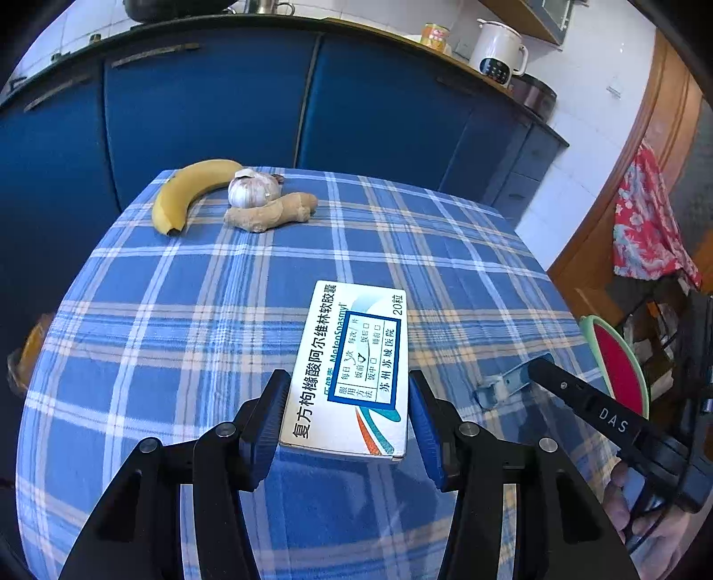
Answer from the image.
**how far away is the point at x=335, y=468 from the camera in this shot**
The z-distance from the camera to the point at x=335, y=468 is 12.8 centimetres.

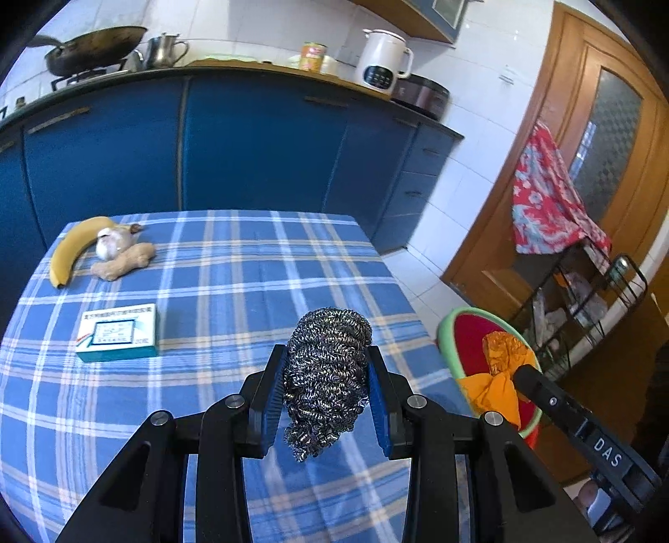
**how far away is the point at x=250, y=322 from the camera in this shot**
The z-distance from the camera to the point at x=250, y=322 is 25.2 centimetres.

